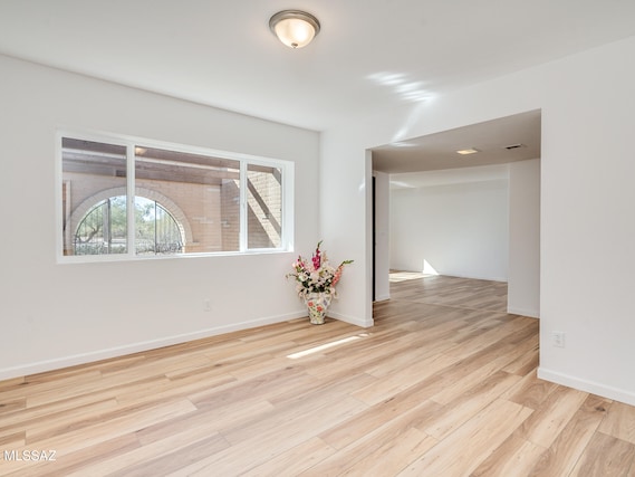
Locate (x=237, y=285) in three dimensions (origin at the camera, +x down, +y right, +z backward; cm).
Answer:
(56, -95, -409)

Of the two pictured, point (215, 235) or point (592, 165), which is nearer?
point (592, 165)

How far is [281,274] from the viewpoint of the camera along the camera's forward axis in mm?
4499

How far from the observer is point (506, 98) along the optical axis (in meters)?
2.98

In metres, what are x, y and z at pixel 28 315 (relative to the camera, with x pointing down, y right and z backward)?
(0.63, -2.36, -2.81)

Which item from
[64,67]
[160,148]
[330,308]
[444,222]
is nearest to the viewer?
[64,67]

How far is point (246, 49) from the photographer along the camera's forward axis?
257 centimetres

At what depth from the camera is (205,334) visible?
383 cm

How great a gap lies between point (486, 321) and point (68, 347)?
466 cm

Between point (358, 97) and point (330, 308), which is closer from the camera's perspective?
point (358, 97)

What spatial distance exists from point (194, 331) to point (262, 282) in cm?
98

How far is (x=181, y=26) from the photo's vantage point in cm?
228

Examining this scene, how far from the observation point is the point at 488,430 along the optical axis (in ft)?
6.84

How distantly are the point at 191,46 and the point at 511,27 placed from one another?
7.28ft

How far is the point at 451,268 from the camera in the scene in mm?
9116

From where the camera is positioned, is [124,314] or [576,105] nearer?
[576,105]

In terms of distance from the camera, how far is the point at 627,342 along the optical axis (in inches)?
95.1

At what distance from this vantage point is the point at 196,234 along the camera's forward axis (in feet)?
12.6

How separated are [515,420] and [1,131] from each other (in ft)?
14.0

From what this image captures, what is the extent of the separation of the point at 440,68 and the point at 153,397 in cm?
340

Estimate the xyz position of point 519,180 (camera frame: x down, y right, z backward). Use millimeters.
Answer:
(-839, 2919, -4994)

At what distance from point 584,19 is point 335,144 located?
2.84 meters

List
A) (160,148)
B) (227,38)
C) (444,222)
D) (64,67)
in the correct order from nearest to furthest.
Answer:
1. (227,38)
2. (64,67)
3. (160,148)
4. (444,222)
